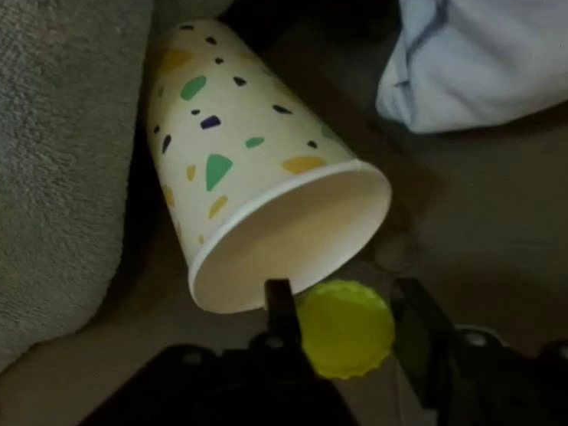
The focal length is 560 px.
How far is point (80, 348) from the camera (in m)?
0.30
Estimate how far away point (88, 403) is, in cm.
29.2
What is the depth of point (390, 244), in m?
0.26
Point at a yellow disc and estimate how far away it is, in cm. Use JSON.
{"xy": [344, 312], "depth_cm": 16.9}
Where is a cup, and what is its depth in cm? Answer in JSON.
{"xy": [275, 194], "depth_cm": 18.9}
